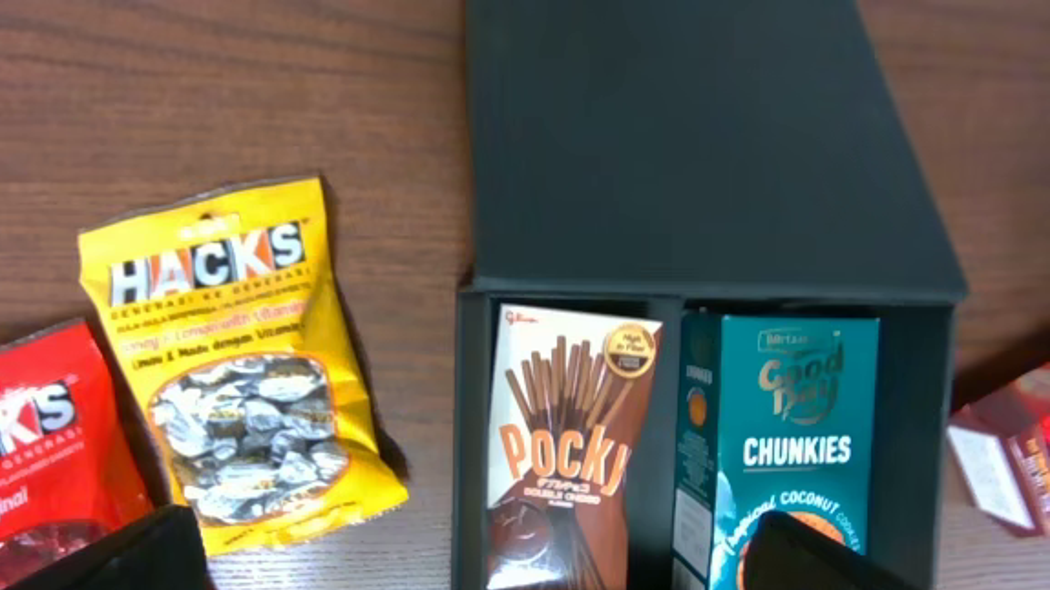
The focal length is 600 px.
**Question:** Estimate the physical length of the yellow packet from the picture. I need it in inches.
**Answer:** Around 6.5 inches, longest side.

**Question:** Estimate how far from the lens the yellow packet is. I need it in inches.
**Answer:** 10.4 inches, roughly.

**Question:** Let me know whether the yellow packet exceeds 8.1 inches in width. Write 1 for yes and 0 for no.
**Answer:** 0

